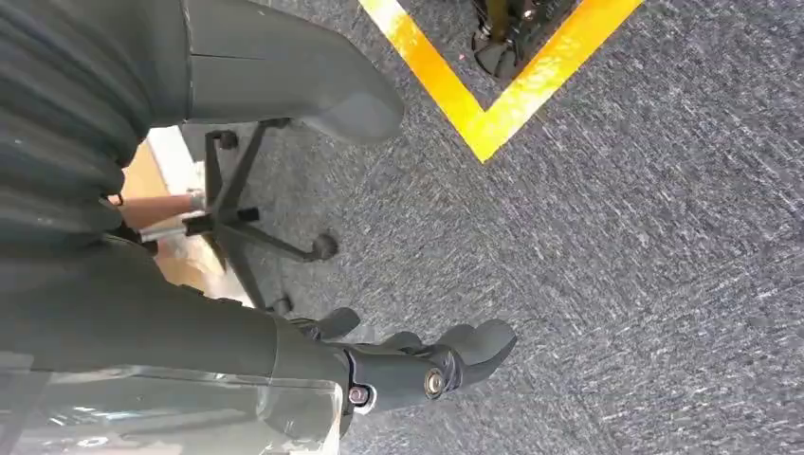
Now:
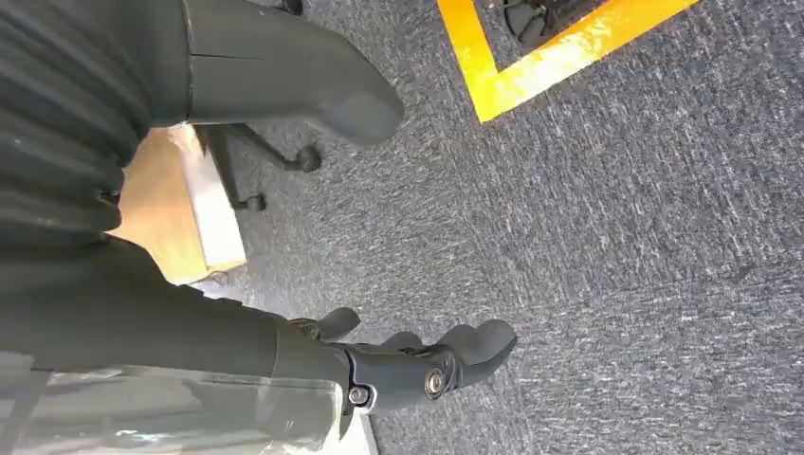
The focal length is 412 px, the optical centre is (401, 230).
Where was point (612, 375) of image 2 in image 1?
[707, 384]
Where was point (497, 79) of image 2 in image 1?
[485, 118]
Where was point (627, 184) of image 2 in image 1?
[646, 175]
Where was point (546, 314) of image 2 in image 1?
[608, 334]
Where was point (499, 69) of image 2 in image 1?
[484, 108]
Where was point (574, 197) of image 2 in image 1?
[596, 205]
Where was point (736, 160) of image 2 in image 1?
[748, 118]
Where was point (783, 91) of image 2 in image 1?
[768, 41]
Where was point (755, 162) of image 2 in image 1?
[769, 114]
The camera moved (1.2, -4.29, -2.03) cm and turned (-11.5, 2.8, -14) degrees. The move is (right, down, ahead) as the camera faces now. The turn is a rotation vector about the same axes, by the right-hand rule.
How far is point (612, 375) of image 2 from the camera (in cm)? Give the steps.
Same point in image 1: (707, 384)
Lens distortion: small
Corrected for the turn = (707, 384) rotated by (11.5, -2.8, 14) degrees = (627, 352)
Disparity in y = 352 − 375 = -23 px
Pixels from centre = 352 − 230 = 122 px
Depth = (focal length × move down − pixels from centre × move ahead) ÷ disparity = (412 × (-4.29) − 122 × (-2.03)) ÷ (-23) = (-1767.48 − (-247.66)) ÷ (-23) = -1519.82 ÷ (-23) = 66.1 cm
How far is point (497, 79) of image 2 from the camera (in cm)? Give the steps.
Same point in image 1: (485, 118)
Lens distortion: small
Corrected for the turn = (485, 118) rotated by (11.5, -2.8, 14) degrees = (506, 49)
Disparity in y = 49 − 79 = -30 px
Pixels from centre = 49 − 230 = -181 px
Depth = (focal length × move down − pixels from centre × move ahead) ÷ disparity = (412 × (-4.29) − (-181) × (-2.03)) ÷ (-30) = (-1767.48 − 367.43) ÷ (-30) = -2134.91 ÷ (-30) = 71.2 cm
